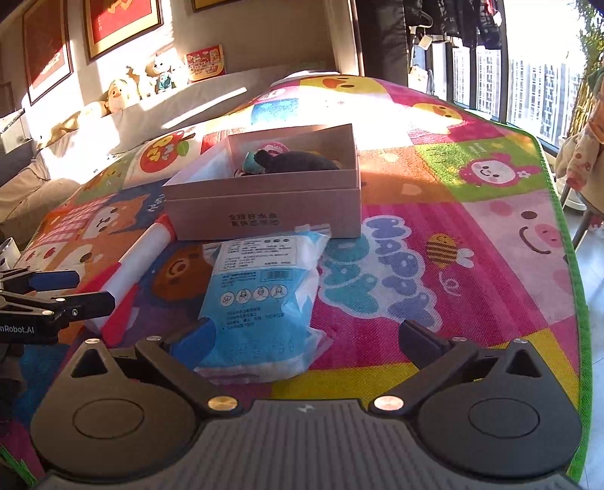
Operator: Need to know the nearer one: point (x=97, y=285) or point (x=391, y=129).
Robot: point (x=97, y=285)
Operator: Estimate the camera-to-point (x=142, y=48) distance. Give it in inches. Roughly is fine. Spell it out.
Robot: forty-eight inches
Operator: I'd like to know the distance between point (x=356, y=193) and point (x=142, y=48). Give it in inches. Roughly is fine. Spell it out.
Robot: seventy-seven inches
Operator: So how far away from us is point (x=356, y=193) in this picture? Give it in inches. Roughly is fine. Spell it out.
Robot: nine inches
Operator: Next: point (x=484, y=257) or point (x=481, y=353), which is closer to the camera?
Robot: point (x=481, y=353)
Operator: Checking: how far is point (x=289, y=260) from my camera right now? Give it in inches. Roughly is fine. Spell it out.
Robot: six inches
